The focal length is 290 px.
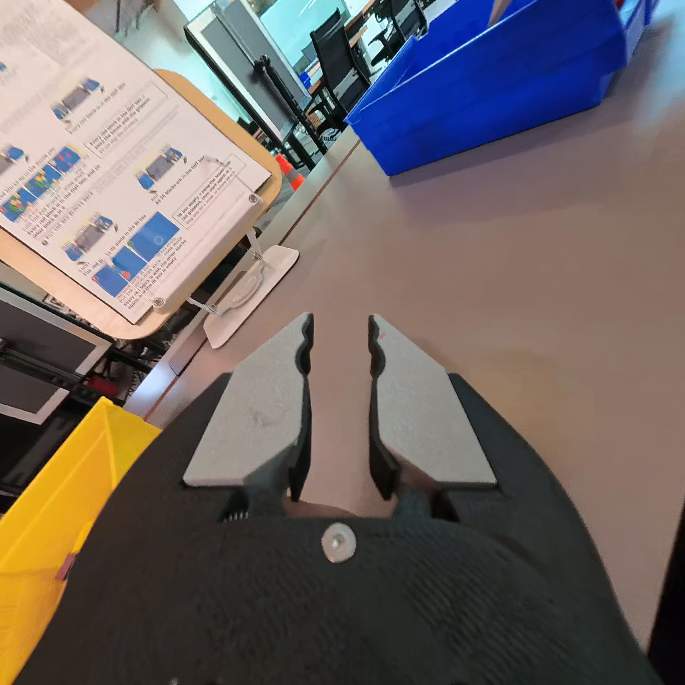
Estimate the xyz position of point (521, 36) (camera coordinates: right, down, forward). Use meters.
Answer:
(0.154, -0.264, 0.248)

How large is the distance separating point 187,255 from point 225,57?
0.72 meters

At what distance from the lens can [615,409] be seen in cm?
14.4

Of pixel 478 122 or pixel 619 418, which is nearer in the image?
pixel 619 418

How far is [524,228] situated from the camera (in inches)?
9.51

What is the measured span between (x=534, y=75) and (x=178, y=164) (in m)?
0.43

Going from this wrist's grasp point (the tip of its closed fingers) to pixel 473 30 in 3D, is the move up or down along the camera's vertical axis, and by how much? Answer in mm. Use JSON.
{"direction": "up", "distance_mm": 429}

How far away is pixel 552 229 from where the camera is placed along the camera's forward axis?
22.5 cm

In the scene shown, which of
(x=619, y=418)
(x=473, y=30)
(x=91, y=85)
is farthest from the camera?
(x=473, y=30)

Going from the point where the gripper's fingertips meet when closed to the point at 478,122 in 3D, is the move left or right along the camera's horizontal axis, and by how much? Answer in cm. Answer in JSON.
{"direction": "right", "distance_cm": 15.6}

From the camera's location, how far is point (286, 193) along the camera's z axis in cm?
414.6

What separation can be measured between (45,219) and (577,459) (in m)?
0.58

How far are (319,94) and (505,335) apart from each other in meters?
3.44

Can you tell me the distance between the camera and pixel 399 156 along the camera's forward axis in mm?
419

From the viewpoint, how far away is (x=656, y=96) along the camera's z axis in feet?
0.78

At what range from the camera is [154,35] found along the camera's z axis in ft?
16.16

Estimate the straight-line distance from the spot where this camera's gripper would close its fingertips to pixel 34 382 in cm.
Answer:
86.7

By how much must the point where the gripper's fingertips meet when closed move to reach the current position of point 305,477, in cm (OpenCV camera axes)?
(-2.8, 11.8, 6.8)

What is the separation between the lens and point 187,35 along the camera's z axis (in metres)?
0.69

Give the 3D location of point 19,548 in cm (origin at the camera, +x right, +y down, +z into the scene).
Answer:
(-35.5, 22.6, 31.5)

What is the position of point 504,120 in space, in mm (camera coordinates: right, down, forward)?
(177, -243, 315)

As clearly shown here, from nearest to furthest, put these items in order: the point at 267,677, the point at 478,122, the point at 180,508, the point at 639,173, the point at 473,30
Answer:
1. the point at 267,677
2. the point at 180,508
3. the point at 639,173
4. the point at 478,122
5. the point at 473,30

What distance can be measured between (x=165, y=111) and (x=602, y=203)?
0.52 meters

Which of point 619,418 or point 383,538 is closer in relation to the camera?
point 383,538

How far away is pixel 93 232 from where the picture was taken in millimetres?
376

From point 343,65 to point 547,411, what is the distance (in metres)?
3.47
